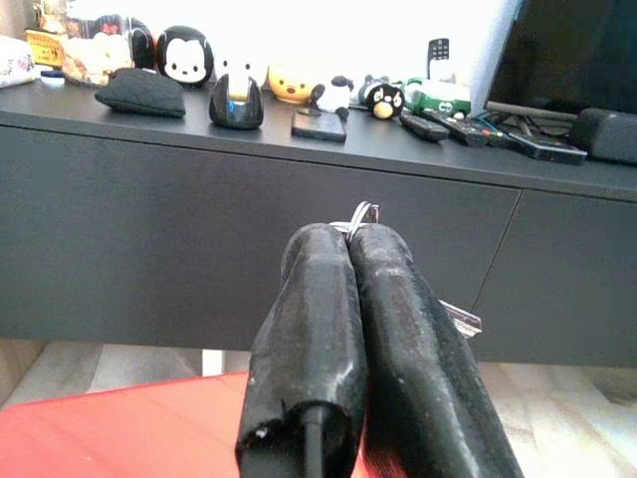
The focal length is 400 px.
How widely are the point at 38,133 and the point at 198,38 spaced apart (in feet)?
1.240

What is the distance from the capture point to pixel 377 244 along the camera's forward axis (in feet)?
0.267

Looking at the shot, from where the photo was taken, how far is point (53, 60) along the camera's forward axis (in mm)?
681

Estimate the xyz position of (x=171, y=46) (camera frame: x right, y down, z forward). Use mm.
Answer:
(-257, -326, 718)

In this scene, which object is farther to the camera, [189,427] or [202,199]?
[202,199]

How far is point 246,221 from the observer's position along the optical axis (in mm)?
546

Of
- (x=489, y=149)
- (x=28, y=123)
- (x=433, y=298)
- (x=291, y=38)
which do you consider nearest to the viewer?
(x=433, y=298)

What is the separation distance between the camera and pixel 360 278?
0.073 metres

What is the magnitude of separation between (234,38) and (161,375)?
0.728 m

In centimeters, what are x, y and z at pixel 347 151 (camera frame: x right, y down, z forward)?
(4.1, -10.2, 52.5)

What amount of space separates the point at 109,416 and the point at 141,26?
729 millimetres

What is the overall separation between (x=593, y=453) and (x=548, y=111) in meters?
0.722

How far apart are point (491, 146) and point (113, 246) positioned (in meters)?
0.628

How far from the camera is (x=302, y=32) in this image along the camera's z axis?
83.8cm

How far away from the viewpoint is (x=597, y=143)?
738 millimetres

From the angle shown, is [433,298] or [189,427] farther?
[189,427]

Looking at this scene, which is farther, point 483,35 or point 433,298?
point 483,35

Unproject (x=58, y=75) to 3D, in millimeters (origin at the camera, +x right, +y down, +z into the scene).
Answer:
(-404, -242, 634)

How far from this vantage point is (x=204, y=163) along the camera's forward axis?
0.506 meters

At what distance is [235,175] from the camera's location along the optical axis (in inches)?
20.35

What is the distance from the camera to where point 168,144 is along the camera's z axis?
0.495 metres

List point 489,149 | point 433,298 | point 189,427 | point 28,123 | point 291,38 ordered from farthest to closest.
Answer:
point 291,38
point 489,149
point 28,123
point 189,427
point 433,298

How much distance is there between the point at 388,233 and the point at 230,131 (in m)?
0.470
